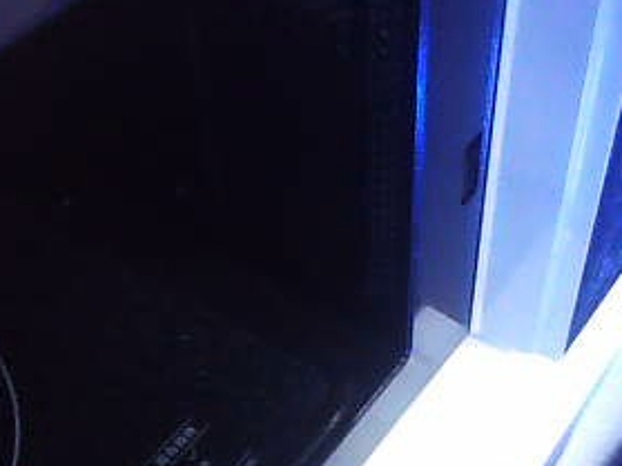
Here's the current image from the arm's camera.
Which is the far one, the spot at pixel 371,5 or the spot at pixel 558,179? -> the spot at pixel 558,179
the depth at the spot at pixel 395,348? -> about 0.327 metres
Is the spot at pixel 257,400 set back farther from the camera than the spot at pixel 32,221? -> no
What is the distance between the spot at pixel 96,377 and the spot at pixel 371,5, measured point to point? -> about 0.157 metres
